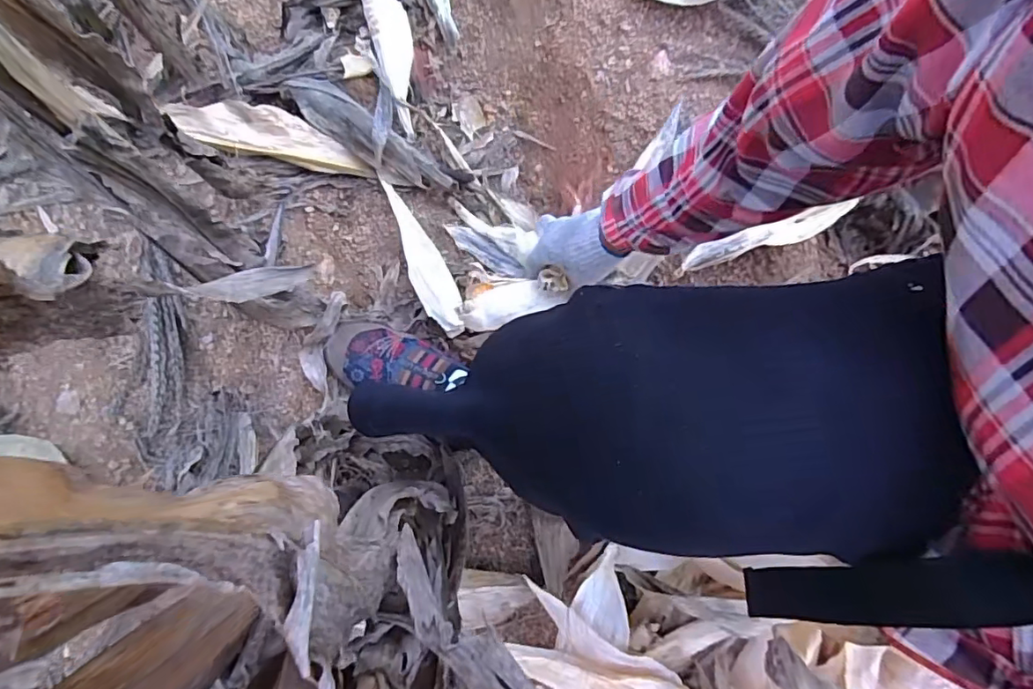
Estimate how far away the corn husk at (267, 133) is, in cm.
65.1
